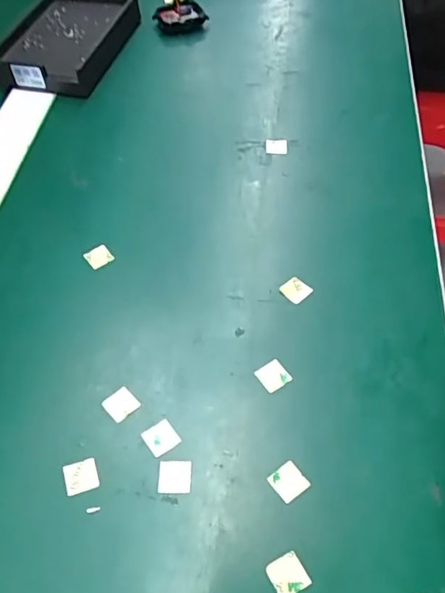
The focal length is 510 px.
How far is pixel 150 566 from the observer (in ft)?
0.717

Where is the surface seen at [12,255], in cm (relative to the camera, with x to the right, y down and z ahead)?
(-13.7, -2.6, 33.5)

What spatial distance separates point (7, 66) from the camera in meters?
0.435

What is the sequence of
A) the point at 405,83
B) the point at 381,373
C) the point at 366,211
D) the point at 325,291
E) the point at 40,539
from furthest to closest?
the point at 405,83, the point at 366,211, the point at 325,291, the point at 381,373, the point at 40,539

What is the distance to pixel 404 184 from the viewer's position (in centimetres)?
37.5

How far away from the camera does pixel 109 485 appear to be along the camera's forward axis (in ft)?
0.792

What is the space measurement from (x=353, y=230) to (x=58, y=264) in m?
0.194

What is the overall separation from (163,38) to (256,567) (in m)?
0.466

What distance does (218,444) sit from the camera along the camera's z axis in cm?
25.4

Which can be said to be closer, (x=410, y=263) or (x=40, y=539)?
(x=40, y=539)

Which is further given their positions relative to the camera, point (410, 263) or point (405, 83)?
point (405, 83)

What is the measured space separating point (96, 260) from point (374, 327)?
0.176 meters

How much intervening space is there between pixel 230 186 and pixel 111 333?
0.472 feet

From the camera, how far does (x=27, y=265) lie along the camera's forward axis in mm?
329

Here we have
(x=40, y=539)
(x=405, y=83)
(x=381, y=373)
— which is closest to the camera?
(x=40, y=539)

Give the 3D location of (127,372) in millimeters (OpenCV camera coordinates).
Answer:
(-53, 42, 279)

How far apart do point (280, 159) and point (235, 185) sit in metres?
0.042

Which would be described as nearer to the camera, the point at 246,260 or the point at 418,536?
the point at 418,536

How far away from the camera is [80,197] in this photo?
369 millimetres

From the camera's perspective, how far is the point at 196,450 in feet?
0.826

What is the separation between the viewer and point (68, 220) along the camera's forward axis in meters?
0.355

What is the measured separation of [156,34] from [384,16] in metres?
0.216

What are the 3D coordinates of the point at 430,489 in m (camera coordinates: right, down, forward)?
(0.099, 0.092, 0.238)
